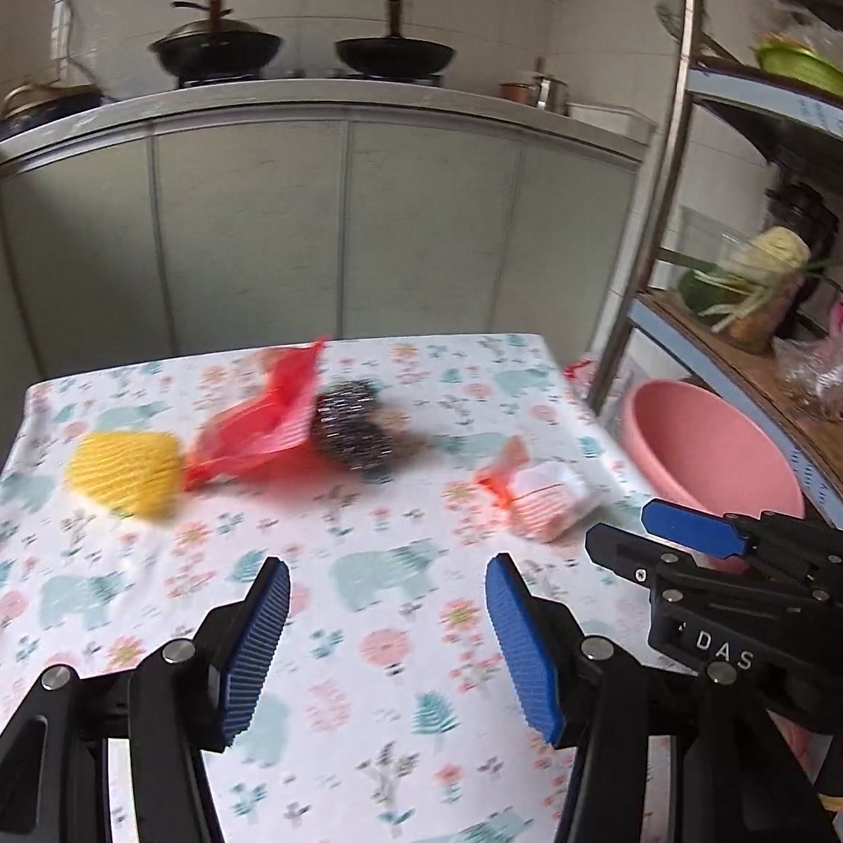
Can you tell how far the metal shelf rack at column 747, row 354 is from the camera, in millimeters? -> Estimated at 462 mm.
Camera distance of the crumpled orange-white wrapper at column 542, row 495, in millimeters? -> The crumpled orange-white wrapper at column 542, row 495 sits about 248 mm away.
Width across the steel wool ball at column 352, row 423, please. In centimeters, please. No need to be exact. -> About 4 cm.
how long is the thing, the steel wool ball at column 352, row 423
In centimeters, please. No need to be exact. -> It's 6 cm long.
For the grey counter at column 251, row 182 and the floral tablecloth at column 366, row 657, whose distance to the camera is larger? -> That's the grey counter.
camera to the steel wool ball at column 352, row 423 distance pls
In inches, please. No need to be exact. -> 11 in from the camera.
